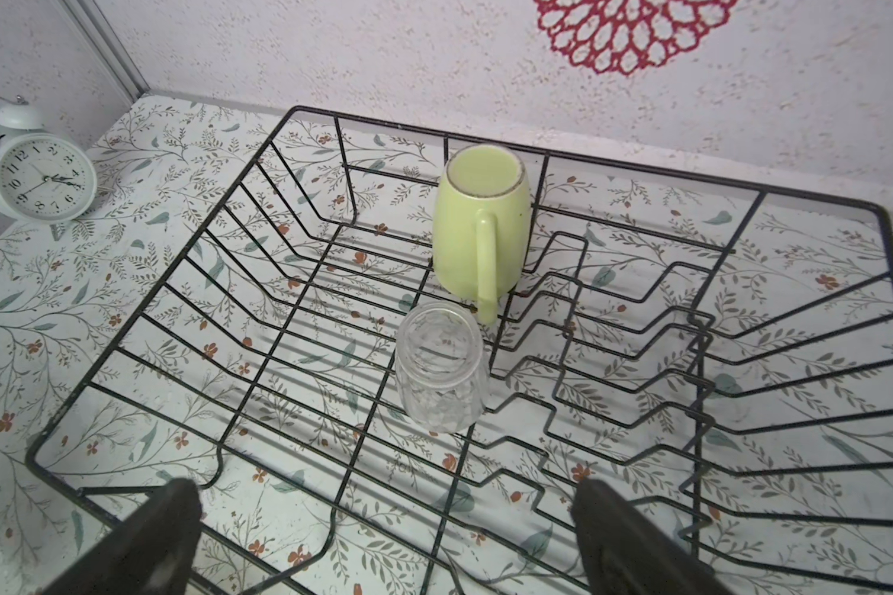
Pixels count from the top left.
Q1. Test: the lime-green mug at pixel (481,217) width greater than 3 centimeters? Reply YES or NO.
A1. YES.

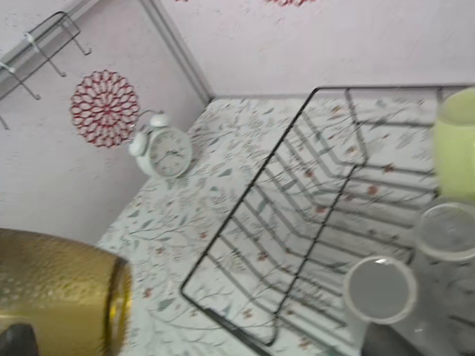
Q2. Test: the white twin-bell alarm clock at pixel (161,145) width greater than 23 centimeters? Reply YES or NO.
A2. NO.

